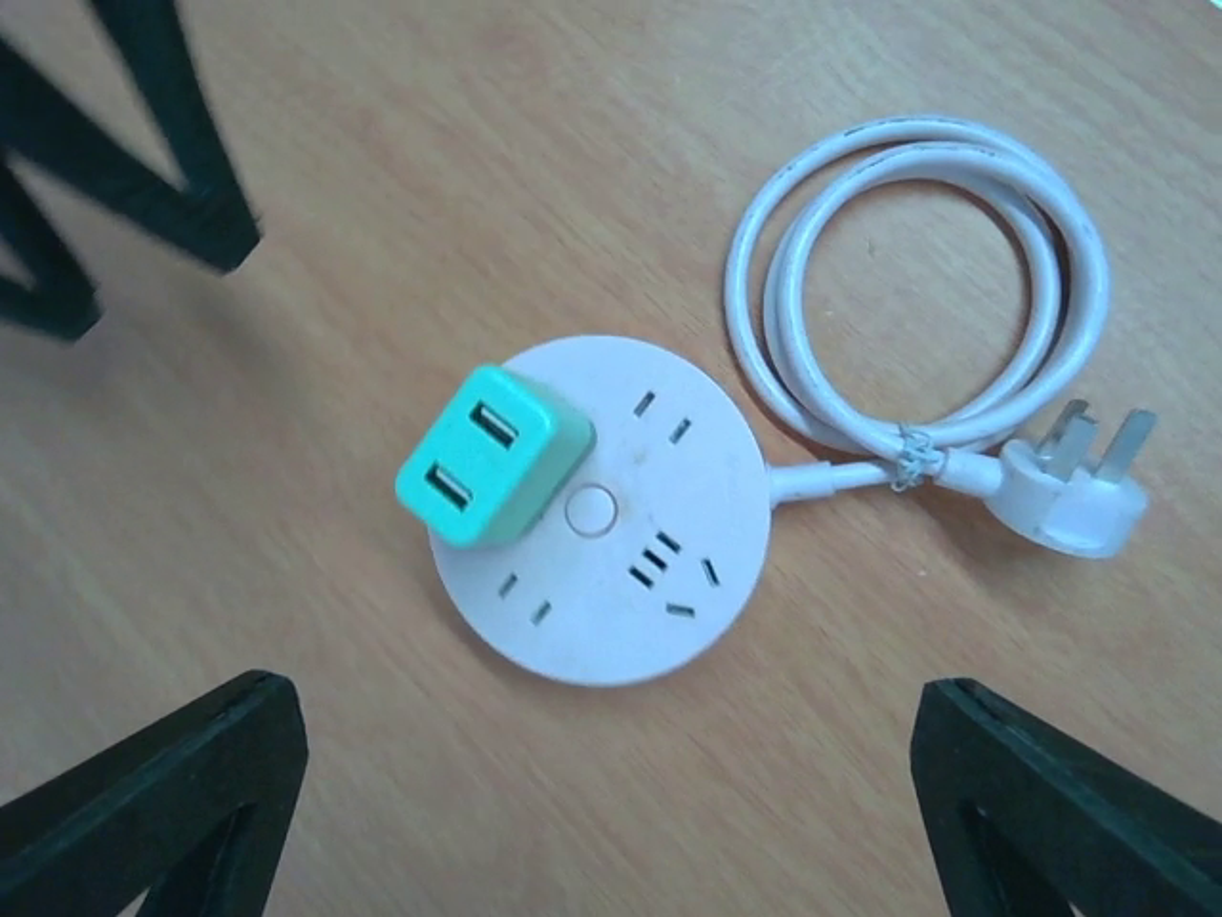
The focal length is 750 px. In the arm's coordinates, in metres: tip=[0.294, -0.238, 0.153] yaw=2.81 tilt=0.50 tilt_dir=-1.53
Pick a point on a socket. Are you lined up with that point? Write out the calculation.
Socket: pixel (631, 574)
Going straight down, the gripper lands at: (691, 578)
Gap right in the picture ~ -0.016 m
Gap up in the picture ~ 0.001 m
Picture right, in the arm's axes = (cos(yaw), sin(yaw)) = (cos(2.81), sin(2.81)) = (-0.946, 0.326)
Picture up, in the arm's axes = (-sin(yaw), cos(yaw)) = (-0.326, -0.946)
Move = gap right * picture right + gap up * picture up = -0.016 * (-0.946, 0.326) + 0.001 * (-0.326, -0.946) = (0.015, -0.006) m
Goal = tip + move = (0.294, -0.238) + (0.015, -0.006) = (0.309, -0.244) m
Length of the move = sqrt(0.015**2 + (-0.006)**2) = 0.016 m
Lined up (within 0.02 m)? 0.016 < 0.02, so yes
